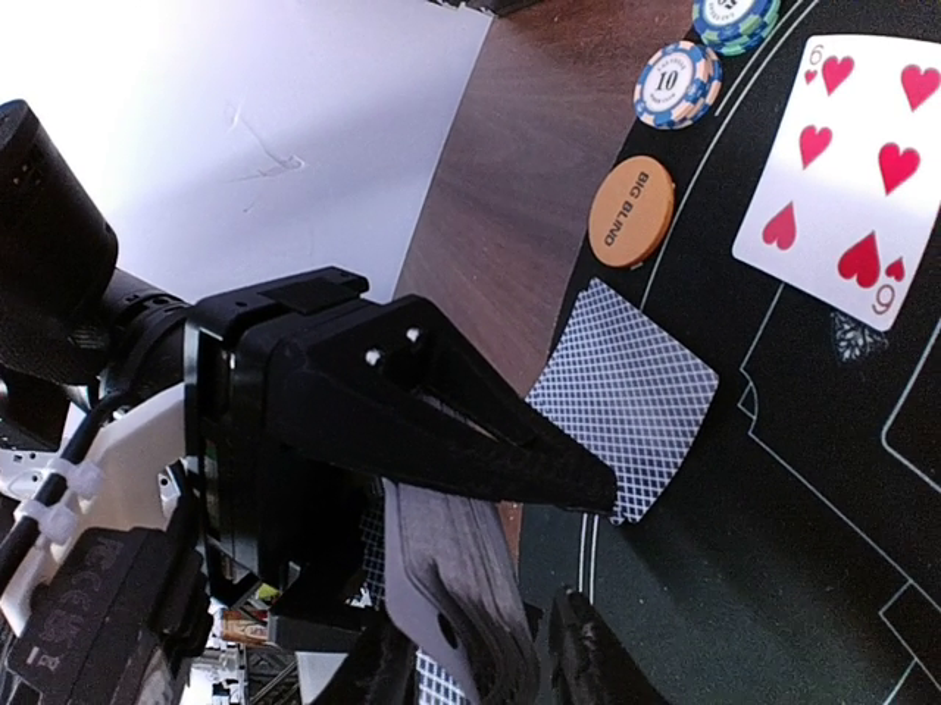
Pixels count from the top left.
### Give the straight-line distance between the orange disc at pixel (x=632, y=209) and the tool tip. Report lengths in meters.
Around 0.160 meters to the orange disc at pixel (x=632, y=209).

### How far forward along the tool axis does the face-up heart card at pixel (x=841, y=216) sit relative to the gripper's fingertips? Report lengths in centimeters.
Something like 5.4 centimeters.

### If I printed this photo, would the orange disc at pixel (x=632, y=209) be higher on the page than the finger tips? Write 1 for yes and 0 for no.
1.

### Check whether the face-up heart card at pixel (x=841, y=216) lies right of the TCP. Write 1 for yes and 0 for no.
1

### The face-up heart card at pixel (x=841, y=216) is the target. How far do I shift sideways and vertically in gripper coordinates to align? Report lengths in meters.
To center the face-up heart card at pixel (x=841, y=216) on the tool axis, the gripper moves 0.100 meters to the right and 0.076 meters up.

